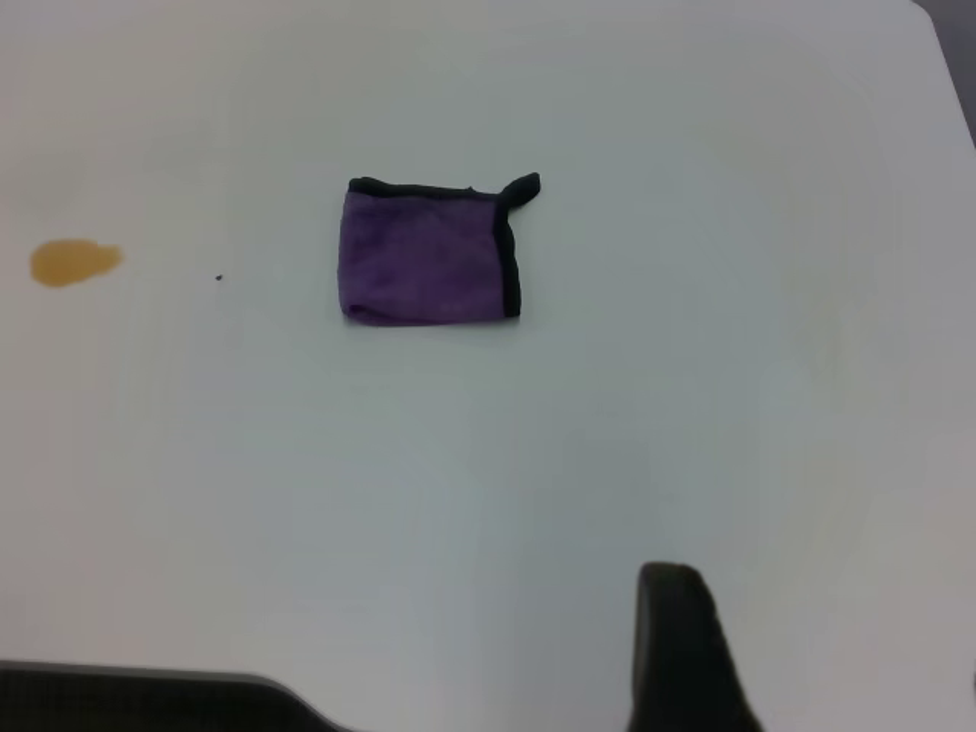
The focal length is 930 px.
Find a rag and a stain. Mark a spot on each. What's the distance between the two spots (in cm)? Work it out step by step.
Rag: pixel (429, 255), depth: about 58.9 cm
Stain: pixel (72, 264), depth: about 59.3 cm
Offset across the image: about 22.6 cm
Depth offset = 59.3 - 58.9 = 0.4 cm
Total distance = sqrt(offset across the image^2 + depth offset^2) = sqrt(22.6^2 + 0.4^2) = 22.6 cm
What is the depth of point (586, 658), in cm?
46.8
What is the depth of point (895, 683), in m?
0.466
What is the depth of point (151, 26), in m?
0.717
